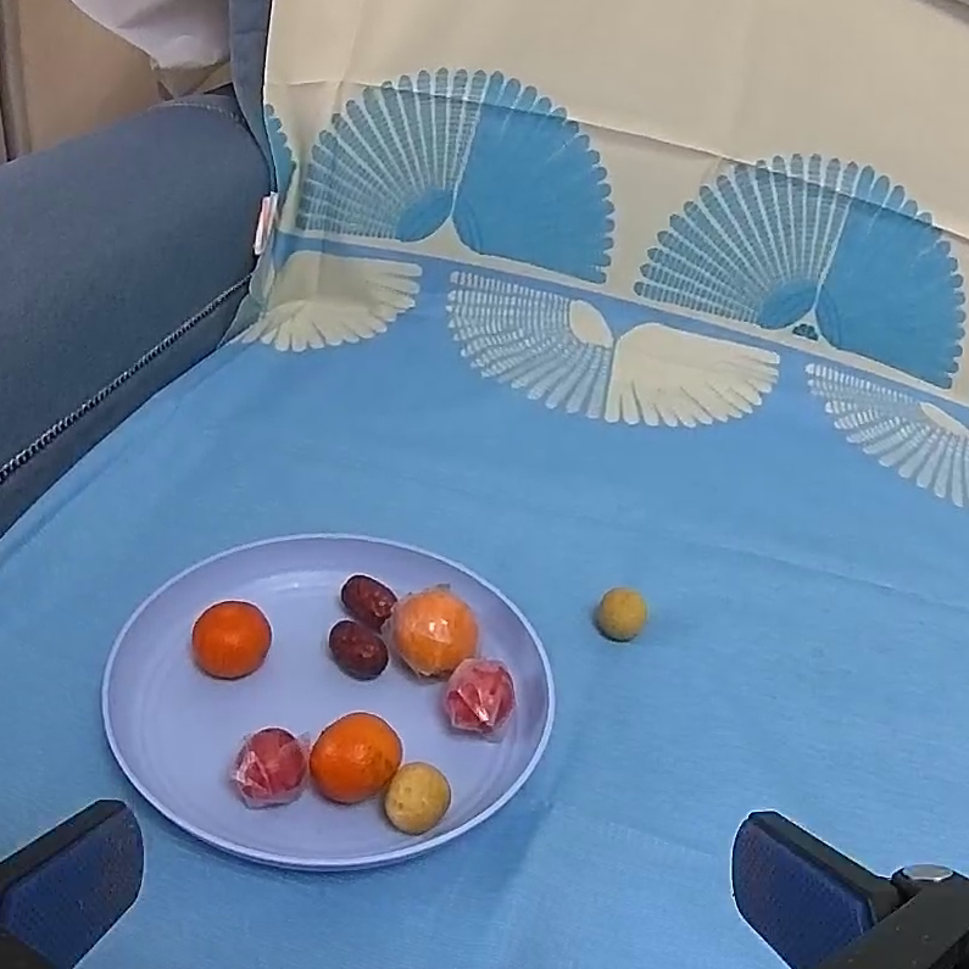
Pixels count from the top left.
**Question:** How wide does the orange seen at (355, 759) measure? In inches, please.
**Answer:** 1.5 inches.

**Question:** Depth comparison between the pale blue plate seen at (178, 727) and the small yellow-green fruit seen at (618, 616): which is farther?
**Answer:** The small yellow-green fruit.

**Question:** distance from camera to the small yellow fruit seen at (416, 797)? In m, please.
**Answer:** 0.346 meters.

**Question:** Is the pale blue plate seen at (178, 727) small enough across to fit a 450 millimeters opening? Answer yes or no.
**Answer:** Yes.

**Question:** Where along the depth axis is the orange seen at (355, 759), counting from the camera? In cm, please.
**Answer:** 34.8 centimeters.

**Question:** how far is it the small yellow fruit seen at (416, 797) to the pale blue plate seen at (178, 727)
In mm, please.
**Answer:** 115 millimeters.

